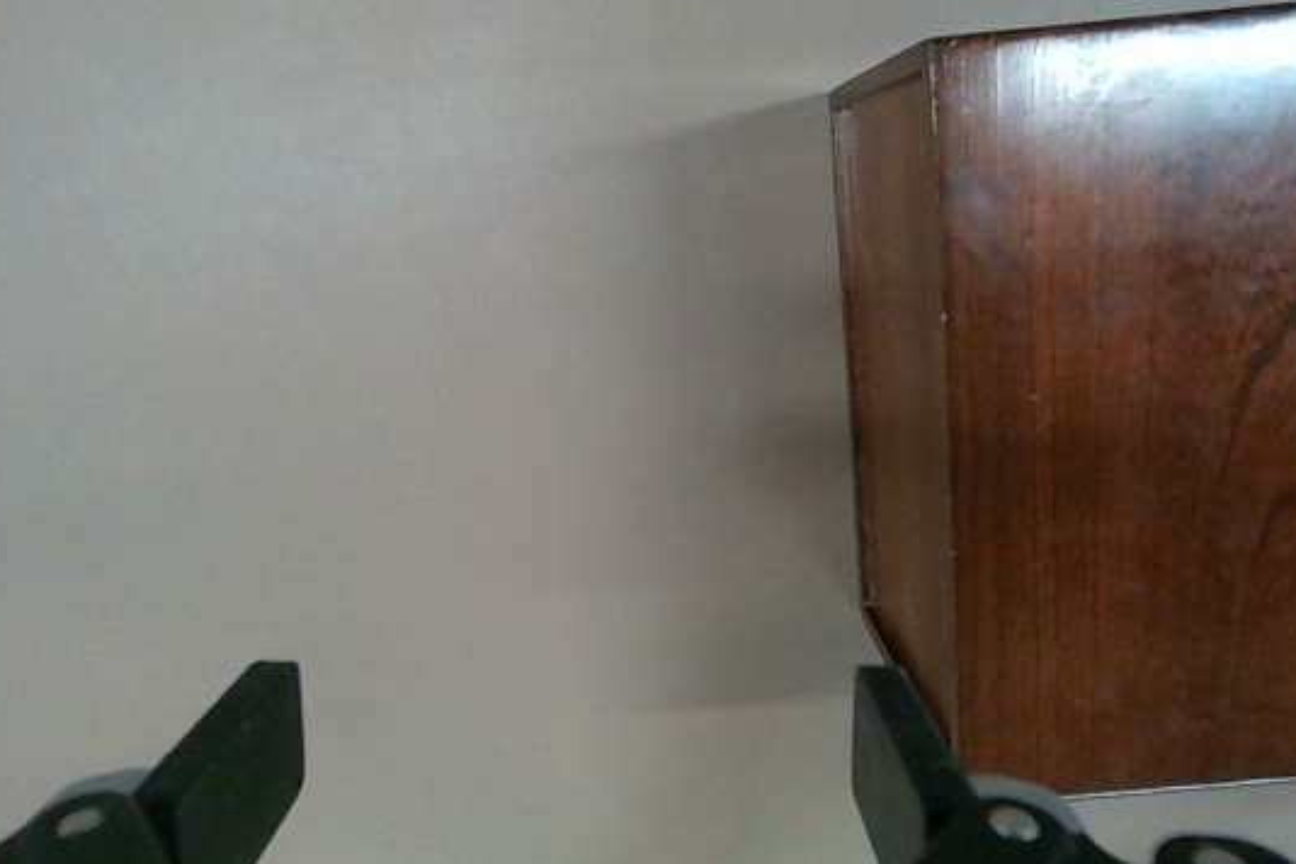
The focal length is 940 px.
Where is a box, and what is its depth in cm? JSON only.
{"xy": [1163, 401], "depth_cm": 39.6}
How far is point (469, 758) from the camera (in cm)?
66.0
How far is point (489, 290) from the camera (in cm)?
60.4
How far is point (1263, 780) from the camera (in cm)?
42.6
